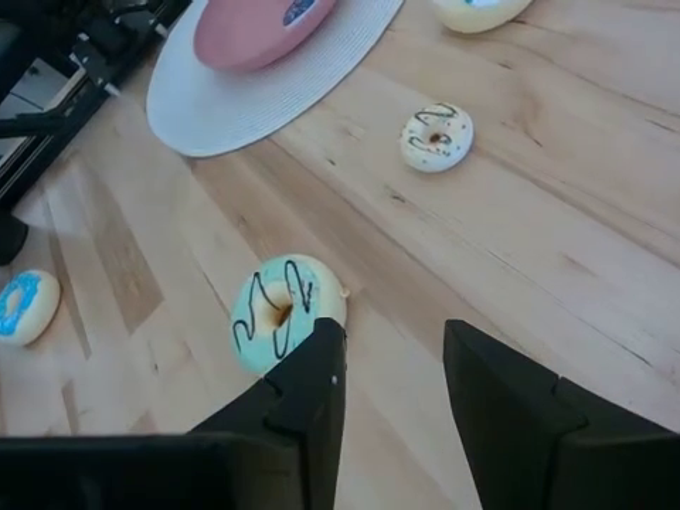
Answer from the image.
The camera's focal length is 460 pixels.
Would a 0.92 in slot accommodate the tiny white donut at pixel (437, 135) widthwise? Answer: No
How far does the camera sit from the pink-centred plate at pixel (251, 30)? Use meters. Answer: 0.495 m
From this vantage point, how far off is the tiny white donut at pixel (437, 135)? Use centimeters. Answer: 29.8 cm
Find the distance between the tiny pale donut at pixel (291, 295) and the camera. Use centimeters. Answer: 28.9 cm
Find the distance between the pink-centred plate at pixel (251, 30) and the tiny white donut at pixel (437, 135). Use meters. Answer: 0.305 m
